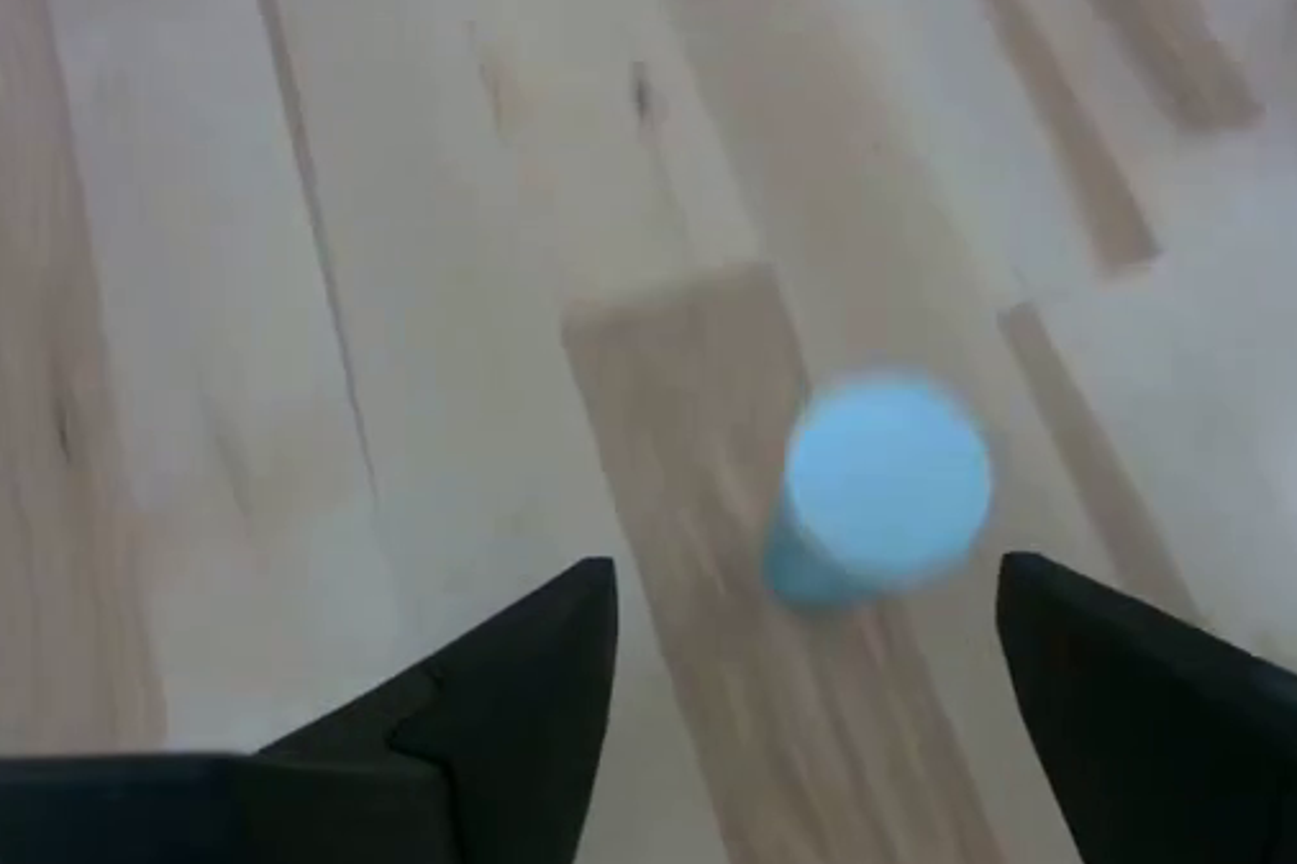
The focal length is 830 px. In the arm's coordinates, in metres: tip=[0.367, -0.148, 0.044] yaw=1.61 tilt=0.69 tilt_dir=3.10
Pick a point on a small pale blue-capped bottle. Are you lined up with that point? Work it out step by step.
Small pale blue-capped bottle: at (885, 488)
Going straight down, the gripper lands at: (766, 640)
Gap right in the picture ≈ 0.009 m
Gap up in the picture ≈ 0.012 m
Picture right, in the arm's axes = (cos(yaw), sin(yaw)) = (cos(1.61), sin(1.61)) = (-0.039, 0.999)
Picture up, in the arm's axes = (-sin(yaw), cos(yaw)) = (-0.999, -0.039)
Move = gap right × picture right + gap up × picture up = 0.009 × (-0.039, 0.999) + 0.012 × (-0.999, -0.039) = (-0.012, 0.009) m
New position = tip + move = (0.367, -0.148) + (-0.012, 0.009) = (0.355, -0.139) m
Length of the move = √((-0.012)² + 0.009²) = 0.015 m
Lined up (within 0.02 m)? 0.015 < 0.02, so yes
